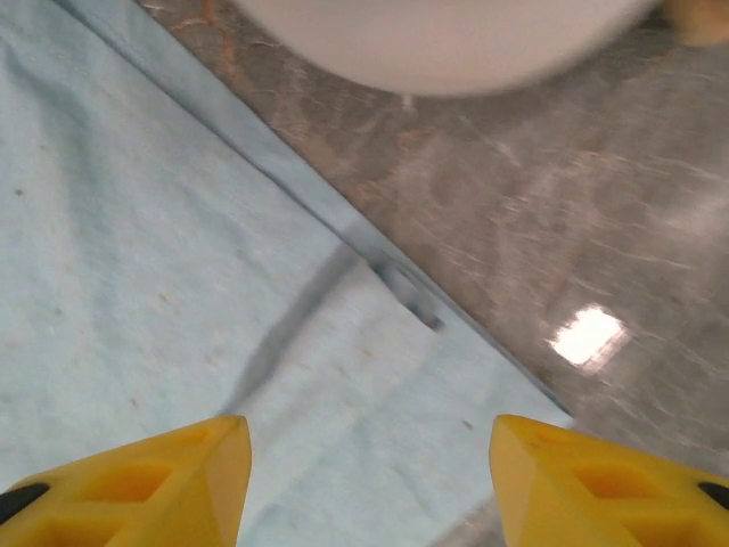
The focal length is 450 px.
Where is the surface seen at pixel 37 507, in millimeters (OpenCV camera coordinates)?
(-44, 31, 58)

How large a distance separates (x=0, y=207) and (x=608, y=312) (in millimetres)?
236

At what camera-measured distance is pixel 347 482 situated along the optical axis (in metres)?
0.19

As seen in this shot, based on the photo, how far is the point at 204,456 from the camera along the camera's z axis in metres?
0.07

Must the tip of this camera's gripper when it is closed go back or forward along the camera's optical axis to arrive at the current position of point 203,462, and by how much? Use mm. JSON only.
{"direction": "back", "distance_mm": 23}

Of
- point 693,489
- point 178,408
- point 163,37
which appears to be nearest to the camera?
point 693,489

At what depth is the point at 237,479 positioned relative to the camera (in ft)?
0.28

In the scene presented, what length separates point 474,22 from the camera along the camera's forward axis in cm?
6.3

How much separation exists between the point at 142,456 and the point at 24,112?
0.495ft

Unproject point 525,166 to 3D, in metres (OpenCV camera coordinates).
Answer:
(0.058, -0.038, 0.165)

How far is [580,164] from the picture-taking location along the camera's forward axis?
0.543 ft

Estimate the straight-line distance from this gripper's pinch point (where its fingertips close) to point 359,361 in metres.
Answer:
0.08

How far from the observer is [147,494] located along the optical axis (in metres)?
0.07

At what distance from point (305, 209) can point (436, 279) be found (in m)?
0.06

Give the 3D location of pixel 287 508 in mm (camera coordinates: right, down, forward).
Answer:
(-35, 102, 188)

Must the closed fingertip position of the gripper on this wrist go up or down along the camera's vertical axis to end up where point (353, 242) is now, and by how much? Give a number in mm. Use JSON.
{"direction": "up", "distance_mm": 46}

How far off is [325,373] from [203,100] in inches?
4.41

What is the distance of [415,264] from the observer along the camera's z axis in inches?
6.74

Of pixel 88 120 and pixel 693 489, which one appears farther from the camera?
pixel 88 120

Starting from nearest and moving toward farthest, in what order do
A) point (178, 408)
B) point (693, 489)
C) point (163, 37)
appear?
1. point (693, 489)
2. point (163, 37)
3. point (178, 408)

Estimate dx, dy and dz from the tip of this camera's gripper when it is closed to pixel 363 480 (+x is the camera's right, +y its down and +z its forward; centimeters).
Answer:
(-0.3, 5.3, 9.3)

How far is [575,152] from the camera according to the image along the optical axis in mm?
165

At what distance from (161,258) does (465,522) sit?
0.17 metres

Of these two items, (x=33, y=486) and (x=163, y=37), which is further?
(x=163, y=37)

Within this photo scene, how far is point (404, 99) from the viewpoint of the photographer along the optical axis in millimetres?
160

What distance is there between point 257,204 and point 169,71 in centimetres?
5.6

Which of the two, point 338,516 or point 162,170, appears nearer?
point 162,170
